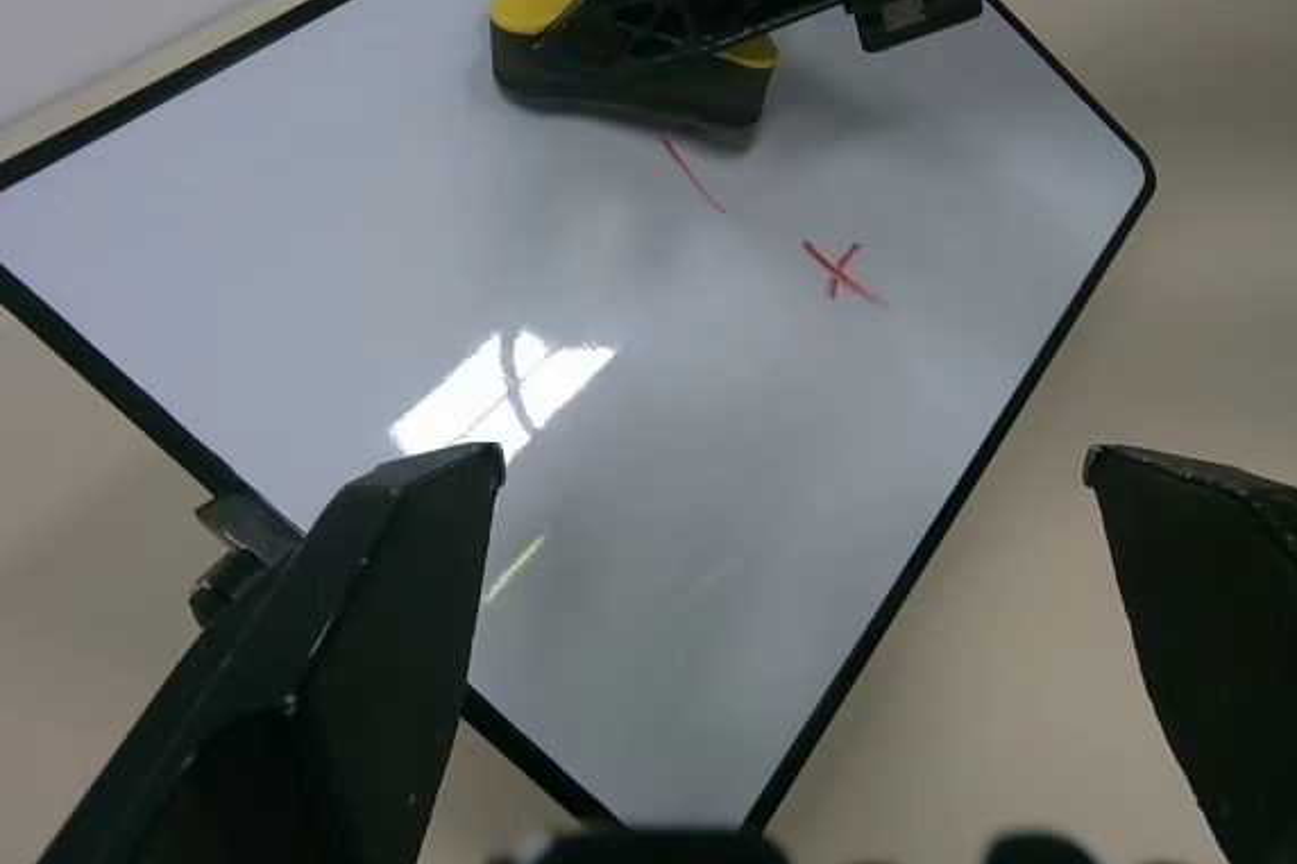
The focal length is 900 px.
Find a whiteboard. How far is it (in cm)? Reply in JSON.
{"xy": [350, 259], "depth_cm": 15.8}
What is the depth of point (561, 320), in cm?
17.3
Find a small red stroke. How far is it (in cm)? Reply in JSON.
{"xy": [833, 268], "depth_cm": 20.4}
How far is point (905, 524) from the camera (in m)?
0.188
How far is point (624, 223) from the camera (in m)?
0.186
